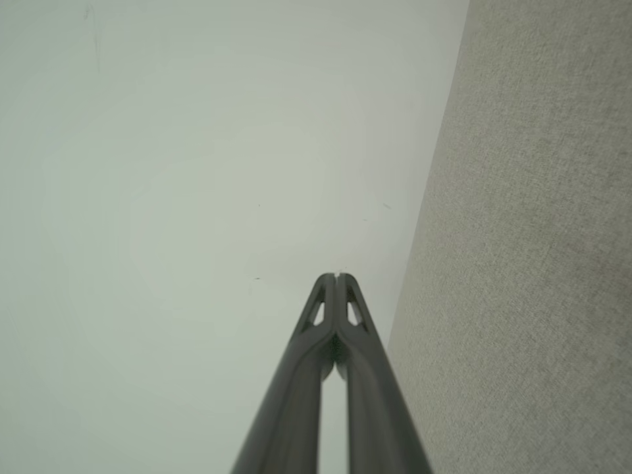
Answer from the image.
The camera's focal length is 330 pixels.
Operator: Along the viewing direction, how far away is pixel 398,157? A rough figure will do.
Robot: 542 millimeters
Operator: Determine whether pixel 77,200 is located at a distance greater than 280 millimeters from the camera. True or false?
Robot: True
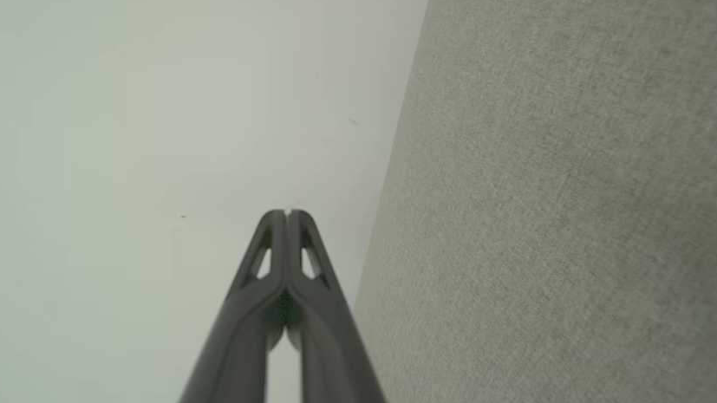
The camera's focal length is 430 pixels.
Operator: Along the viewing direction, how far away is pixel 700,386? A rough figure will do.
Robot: 136 millimeters
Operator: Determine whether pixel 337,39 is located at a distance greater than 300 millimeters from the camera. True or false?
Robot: True
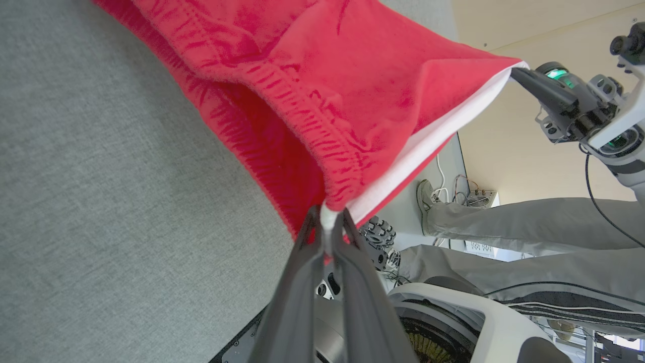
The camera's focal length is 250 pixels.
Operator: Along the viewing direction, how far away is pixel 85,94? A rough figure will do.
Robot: 125 millimeters
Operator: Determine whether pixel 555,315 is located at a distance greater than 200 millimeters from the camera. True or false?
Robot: True
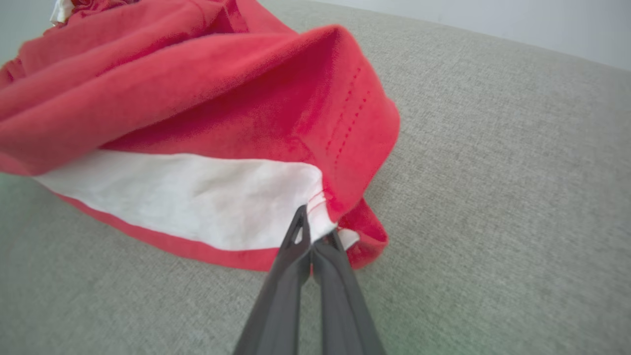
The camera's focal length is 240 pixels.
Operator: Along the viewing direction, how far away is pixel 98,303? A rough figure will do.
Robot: 107 millimeters
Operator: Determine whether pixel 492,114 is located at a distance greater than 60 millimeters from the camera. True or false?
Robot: True
